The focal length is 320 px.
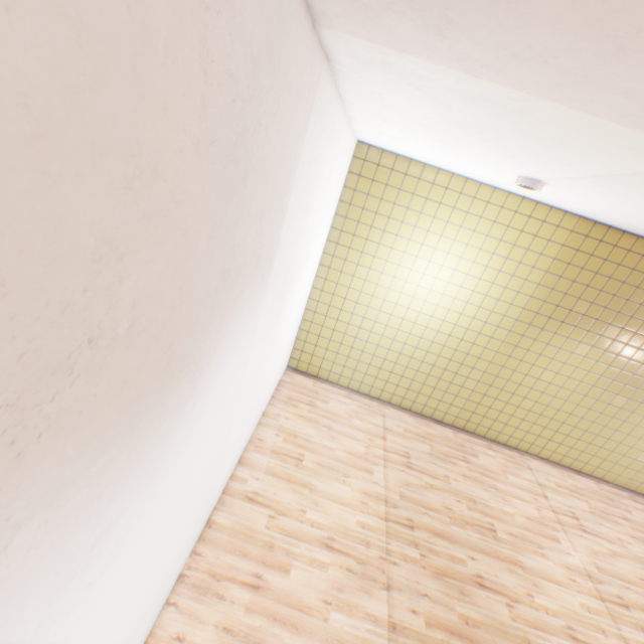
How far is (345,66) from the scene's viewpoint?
1999 mm

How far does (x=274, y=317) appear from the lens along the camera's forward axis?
3311mm

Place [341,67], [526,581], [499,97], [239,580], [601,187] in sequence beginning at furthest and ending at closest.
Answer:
[526,581] → [239,580] → [601,187] → [341,67] → [499,97]

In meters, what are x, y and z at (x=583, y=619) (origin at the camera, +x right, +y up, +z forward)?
(3.20, -3.65, 3.95)

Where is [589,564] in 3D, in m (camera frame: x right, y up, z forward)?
(3.90, -3.53, 4.70)

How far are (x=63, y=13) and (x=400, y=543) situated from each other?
16.7ft

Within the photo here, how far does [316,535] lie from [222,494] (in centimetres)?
124

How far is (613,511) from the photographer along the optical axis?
19.4 feet

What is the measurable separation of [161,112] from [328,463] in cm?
491

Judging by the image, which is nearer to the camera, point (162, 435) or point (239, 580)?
point (162, 435)

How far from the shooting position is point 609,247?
5.11 m

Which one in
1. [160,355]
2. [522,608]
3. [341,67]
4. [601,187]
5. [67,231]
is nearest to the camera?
[67,231]

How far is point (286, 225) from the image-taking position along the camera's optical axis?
2.45 m

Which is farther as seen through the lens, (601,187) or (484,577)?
(484,577)

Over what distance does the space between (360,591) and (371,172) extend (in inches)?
222

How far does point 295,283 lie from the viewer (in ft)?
12.9

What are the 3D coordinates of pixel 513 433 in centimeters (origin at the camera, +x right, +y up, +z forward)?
(394, -228, 662)

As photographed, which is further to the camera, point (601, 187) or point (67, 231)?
point (601, 187)

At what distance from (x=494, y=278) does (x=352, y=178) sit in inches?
116

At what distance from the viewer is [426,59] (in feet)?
5.03

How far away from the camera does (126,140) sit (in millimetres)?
713

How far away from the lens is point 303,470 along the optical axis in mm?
4637

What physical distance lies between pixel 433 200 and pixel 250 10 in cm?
482
